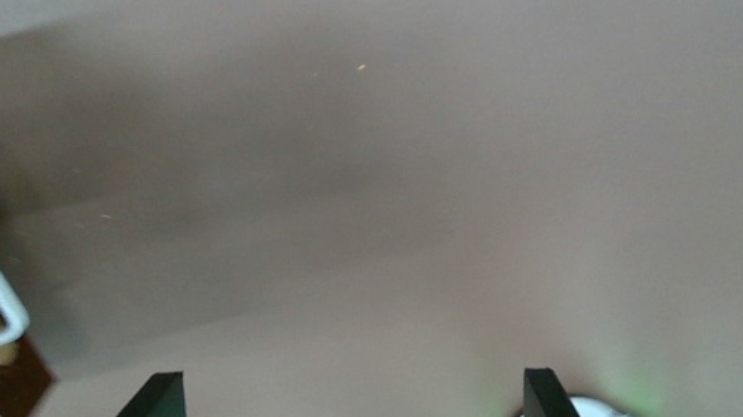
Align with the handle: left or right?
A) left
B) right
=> A) left
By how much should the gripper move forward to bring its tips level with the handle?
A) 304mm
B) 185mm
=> A) 304mm
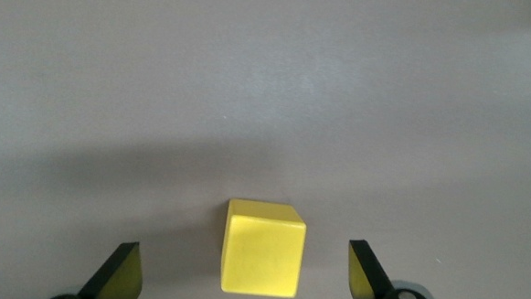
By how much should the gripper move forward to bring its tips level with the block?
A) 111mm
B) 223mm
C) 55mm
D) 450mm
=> C) 55mm
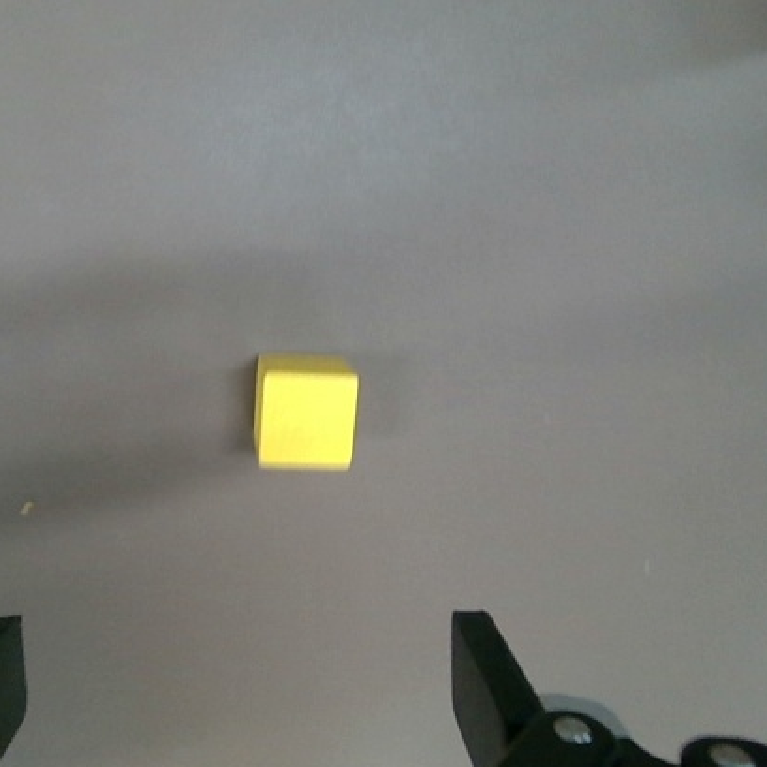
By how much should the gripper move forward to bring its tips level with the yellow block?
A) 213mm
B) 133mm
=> A) 213mm
